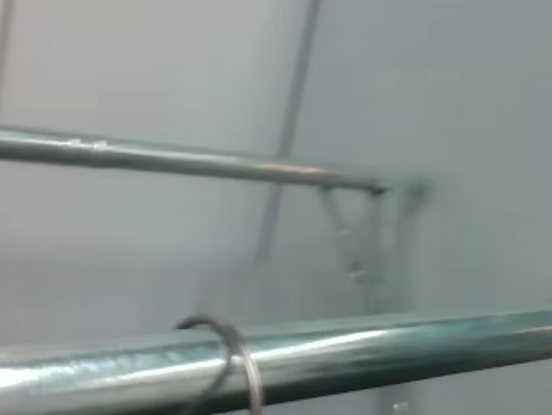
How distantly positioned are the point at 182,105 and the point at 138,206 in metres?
0.119

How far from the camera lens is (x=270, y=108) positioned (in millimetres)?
1232

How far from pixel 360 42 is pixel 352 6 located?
4.4cm

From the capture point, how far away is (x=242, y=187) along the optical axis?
47.78 inches

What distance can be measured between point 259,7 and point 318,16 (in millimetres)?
104

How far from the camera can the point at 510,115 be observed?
1.097 m

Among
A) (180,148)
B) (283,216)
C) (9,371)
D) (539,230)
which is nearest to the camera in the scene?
(9,371)

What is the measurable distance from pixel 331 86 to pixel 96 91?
324 mm

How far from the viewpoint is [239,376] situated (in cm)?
32.1

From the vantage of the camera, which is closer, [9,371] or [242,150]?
[9,371]

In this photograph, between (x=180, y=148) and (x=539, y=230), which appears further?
(x=539, y=230)

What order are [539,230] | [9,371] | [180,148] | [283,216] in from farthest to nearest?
[283,216] > [539,230] > [180,148] > [9,371]

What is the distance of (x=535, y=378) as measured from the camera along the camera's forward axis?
3.441ft

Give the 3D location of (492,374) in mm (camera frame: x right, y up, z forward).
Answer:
(225, -174, 1076)

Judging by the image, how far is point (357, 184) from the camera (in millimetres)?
1082

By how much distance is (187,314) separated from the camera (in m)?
1.191

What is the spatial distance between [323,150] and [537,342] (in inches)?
31.60

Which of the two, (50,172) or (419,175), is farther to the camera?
(419,175)

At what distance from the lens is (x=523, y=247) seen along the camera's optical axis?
1.084 metres

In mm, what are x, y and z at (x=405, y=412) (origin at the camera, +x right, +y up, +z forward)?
(135, -214, 1083)

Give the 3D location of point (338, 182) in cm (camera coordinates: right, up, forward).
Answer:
(6.3, 2.5, 106.0)

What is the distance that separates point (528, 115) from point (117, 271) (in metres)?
0.454

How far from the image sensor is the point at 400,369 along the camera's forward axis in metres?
0.386
